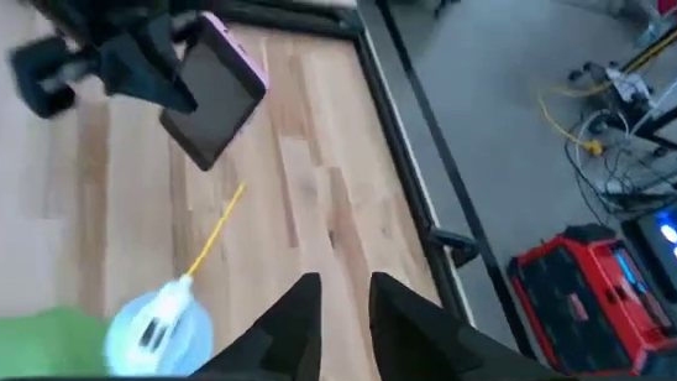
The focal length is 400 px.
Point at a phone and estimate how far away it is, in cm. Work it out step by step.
Pixel: (231, 98)
Endpoints: (179, 70), (244, 120)
Apparent span = sqrt((244 - 179)**2 + (120 - 70)**2) = 82 px
Real span ~ 7.6 cm
Depth = focal length * real span / apparent span = 400 * 7.6 / 82 = 37.1 cm
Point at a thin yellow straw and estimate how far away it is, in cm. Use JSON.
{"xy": [234, 199], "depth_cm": 51.9}
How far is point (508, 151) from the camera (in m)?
2.262
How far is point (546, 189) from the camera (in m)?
2.203
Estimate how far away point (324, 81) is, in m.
0.691
